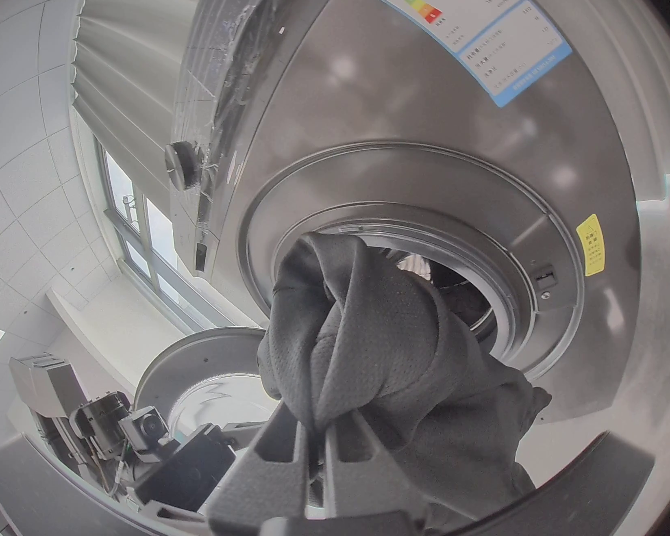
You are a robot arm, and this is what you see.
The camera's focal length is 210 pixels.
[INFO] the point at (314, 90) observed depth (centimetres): 11
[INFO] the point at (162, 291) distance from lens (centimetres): 268
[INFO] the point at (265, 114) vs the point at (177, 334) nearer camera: point at (265, 114)
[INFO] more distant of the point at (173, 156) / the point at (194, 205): point at (194, 205)
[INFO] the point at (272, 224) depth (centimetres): 23
